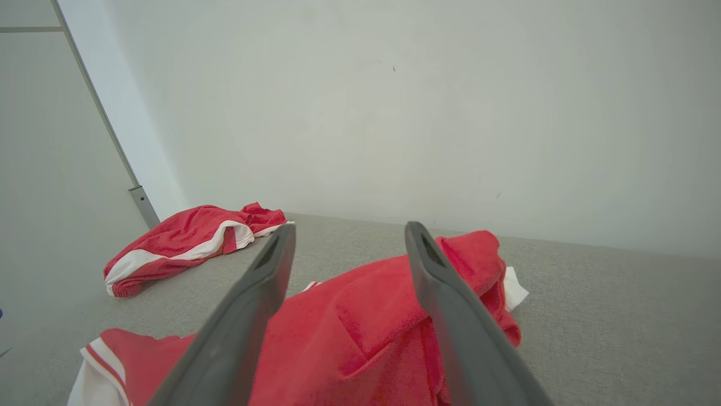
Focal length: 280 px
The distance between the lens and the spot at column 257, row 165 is 32.1 inches.
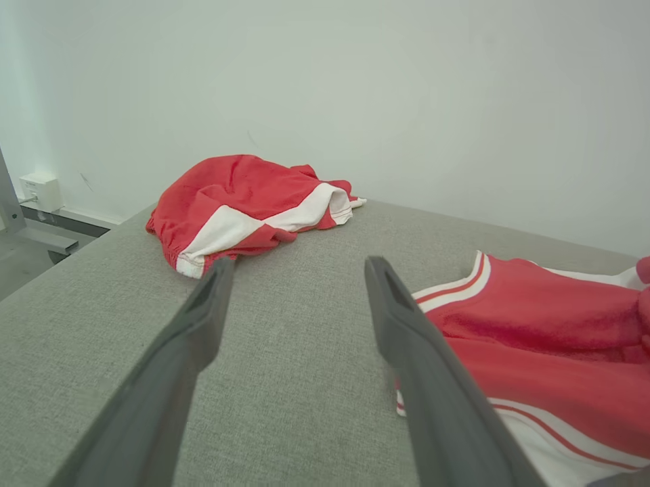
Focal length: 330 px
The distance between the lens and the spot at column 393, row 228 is 16.5 inches.
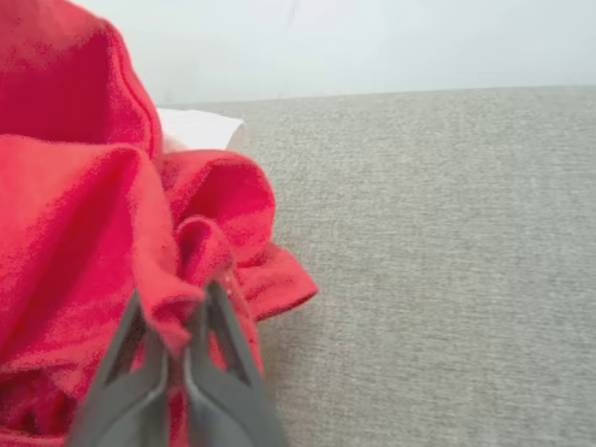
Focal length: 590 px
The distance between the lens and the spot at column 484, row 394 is 6.7 inches.
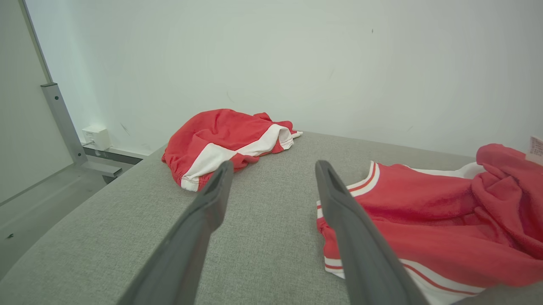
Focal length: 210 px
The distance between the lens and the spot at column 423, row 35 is 20.3 inches.
